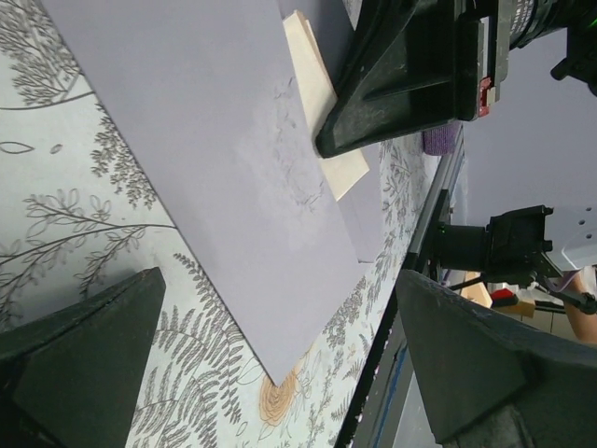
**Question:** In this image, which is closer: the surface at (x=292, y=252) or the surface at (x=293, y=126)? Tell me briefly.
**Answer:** Going with the surface at (x=293, y=126).

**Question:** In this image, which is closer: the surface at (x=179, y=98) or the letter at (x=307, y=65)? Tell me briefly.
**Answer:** Going with the surface at (x=179, y=98).

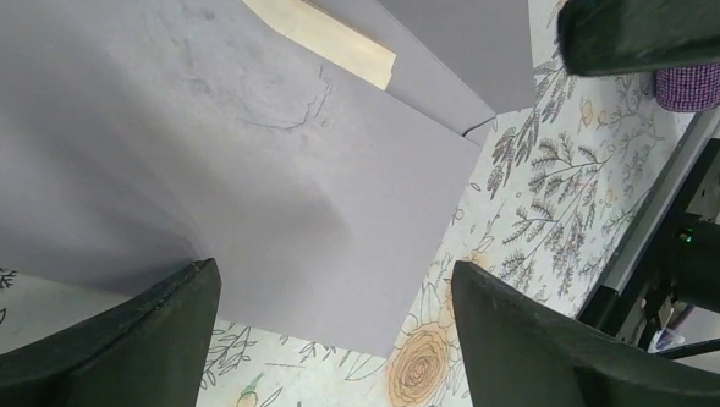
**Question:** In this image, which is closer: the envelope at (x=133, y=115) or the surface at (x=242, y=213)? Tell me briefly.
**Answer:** Going with the envelope at (x=133, y=115).

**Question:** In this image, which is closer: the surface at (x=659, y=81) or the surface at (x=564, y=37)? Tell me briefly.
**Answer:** Going with the surface at (x=564, y=37).

